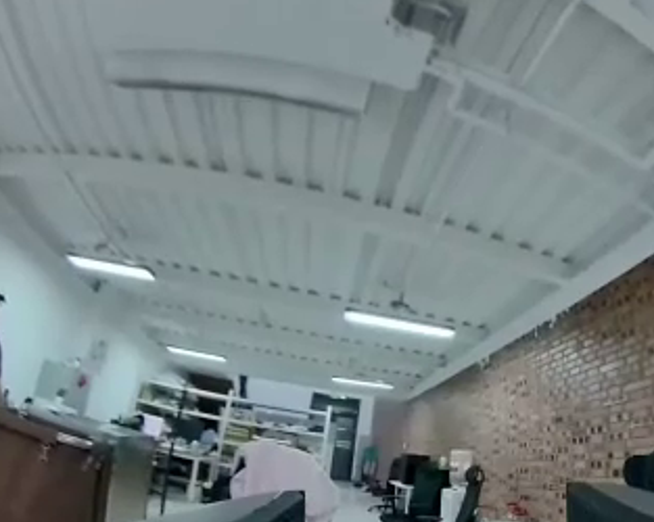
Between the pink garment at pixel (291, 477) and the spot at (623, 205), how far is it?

approx. 265 centimeters

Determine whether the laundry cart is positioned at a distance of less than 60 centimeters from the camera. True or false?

not in the image

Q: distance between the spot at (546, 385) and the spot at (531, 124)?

approx. 207 centimeters

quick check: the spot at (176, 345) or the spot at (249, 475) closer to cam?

the spot at (249, 475)

